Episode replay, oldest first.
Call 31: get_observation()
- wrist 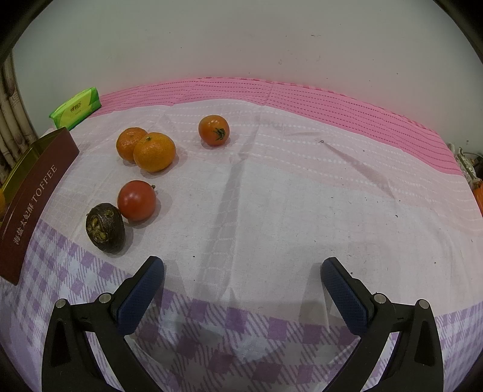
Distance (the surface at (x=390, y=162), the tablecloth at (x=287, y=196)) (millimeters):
168
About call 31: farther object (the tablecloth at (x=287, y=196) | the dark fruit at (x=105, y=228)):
tablecloth
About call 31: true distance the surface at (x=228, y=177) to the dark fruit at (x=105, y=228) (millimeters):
104
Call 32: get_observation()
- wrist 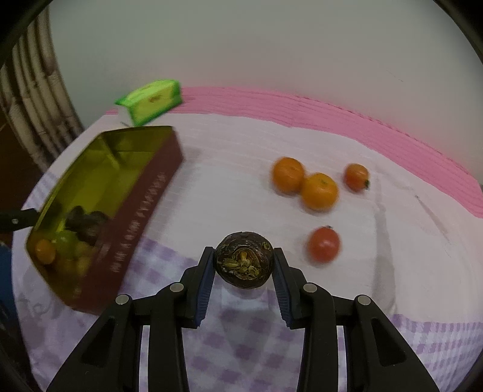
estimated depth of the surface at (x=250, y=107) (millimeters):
326
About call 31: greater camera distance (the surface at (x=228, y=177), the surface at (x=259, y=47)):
surface at (x=259, y=47)
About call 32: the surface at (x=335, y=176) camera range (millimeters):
212
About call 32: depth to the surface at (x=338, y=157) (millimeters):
231
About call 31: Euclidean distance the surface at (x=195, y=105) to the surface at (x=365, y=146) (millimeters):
243
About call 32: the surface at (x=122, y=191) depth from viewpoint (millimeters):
210
